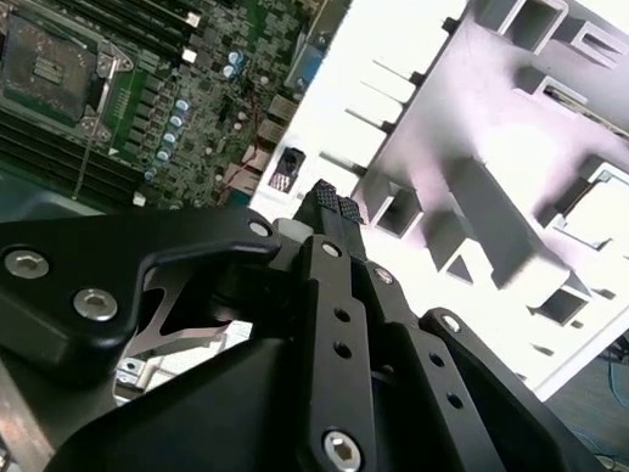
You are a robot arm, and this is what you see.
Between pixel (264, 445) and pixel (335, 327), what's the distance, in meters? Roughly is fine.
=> Approx. 0.03 m
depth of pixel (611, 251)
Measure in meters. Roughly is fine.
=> Approx. 0.42 m
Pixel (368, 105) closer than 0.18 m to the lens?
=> Nope
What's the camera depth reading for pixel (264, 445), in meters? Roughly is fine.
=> Approx. 0.07 m
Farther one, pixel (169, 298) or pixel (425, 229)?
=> Pixel (425, 229)
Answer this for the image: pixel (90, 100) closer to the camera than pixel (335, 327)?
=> Nope
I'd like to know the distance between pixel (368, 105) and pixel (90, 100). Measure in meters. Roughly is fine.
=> Approx. 0.20 m
